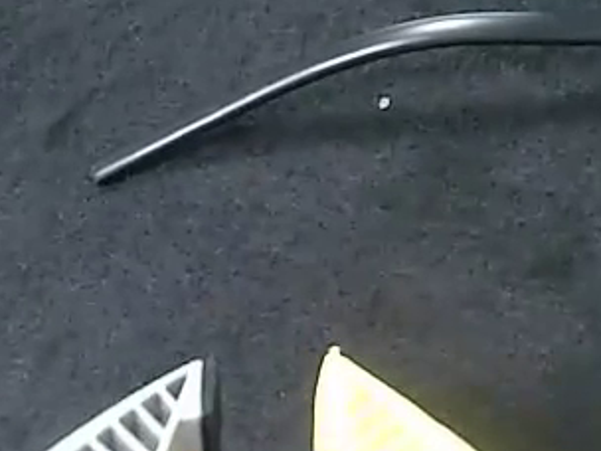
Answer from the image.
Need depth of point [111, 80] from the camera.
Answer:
184 mm
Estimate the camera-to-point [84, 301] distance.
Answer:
172 mm
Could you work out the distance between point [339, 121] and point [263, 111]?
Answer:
15 mm
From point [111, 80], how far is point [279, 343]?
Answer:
66 mm
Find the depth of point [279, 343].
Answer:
161 mm
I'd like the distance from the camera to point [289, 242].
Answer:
166 mm
